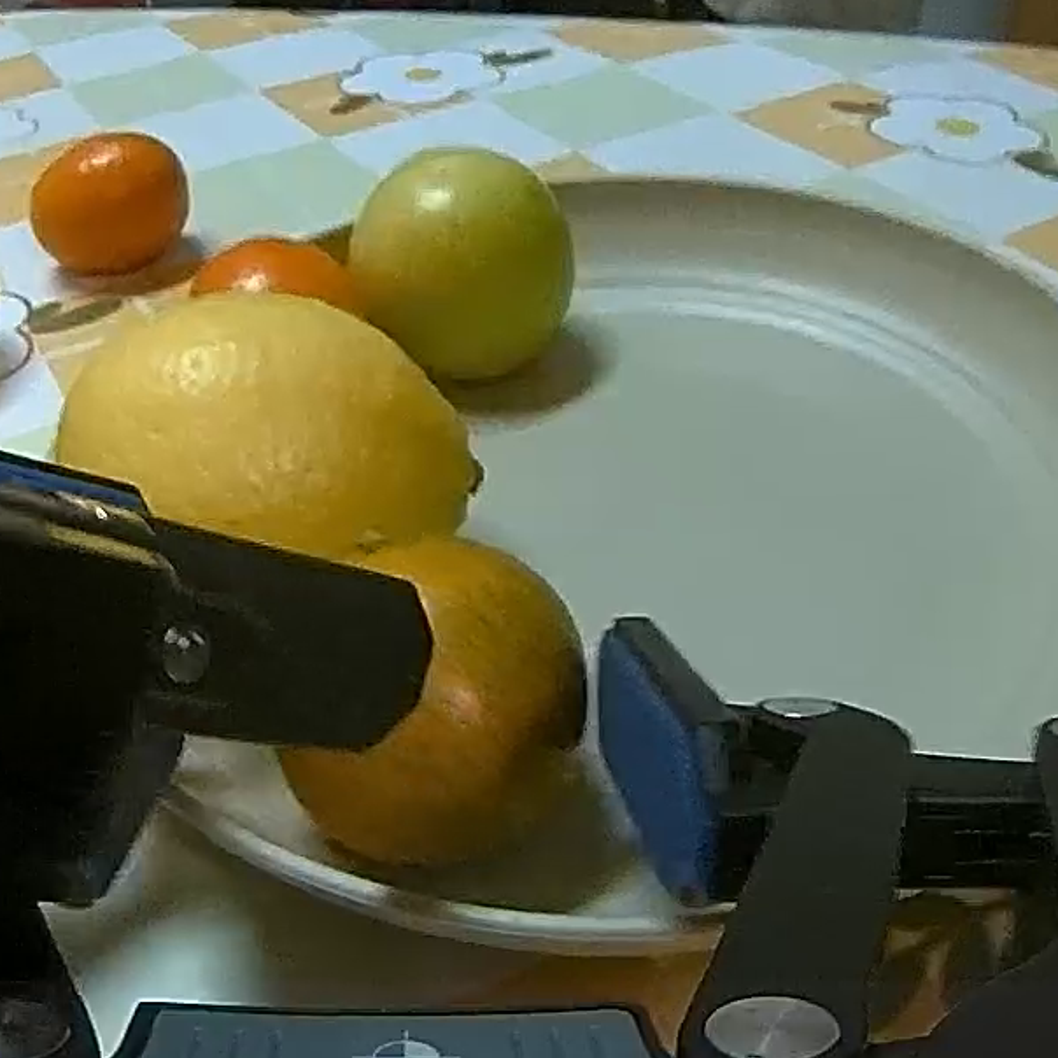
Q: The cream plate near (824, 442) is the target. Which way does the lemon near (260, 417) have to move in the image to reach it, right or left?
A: right
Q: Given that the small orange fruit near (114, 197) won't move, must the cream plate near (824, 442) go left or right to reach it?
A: left
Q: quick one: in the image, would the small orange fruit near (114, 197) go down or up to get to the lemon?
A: down
